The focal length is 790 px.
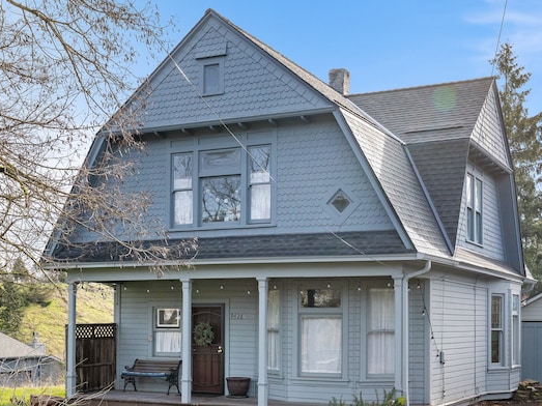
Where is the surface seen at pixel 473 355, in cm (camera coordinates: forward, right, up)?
(1778, 454, -344)

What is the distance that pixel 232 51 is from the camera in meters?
16.1

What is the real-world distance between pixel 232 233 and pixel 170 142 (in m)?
2.50

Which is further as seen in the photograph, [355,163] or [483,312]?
[483,312]

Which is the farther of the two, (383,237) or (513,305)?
(513,305)

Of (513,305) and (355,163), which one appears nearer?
(355,163)

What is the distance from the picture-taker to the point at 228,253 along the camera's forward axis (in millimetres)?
15086

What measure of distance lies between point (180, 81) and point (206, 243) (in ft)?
11.4

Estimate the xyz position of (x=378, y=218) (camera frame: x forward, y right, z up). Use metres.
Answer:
(14.42, 1.96, -0.27)

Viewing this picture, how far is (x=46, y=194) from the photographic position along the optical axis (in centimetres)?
876

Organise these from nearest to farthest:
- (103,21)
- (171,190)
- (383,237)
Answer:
(103,21)
(383,237)
(171,190)

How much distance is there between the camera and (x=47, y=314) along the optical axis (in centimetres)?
5497

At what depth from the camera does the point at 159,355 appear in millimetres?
17630

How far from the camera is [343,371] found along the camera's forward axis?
14.9m

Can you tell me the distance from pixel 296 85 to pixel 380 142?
6.68ft

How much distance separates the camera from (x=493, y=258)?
19636 millimetres

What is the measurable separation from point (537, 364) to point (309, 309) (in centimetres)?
1011

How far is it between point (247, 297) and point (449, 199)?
4.67 meters

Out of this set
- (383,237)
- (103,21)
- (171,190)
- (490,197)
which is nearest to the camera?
(103,21)

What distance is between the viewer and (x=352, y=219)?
48.1ft

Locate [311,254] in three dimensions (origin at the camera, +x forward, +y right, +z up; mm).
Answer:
(14162, 724, -919)

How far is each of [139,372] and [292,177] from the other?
563 cm

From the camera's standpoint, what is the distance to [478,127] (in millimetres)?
18056
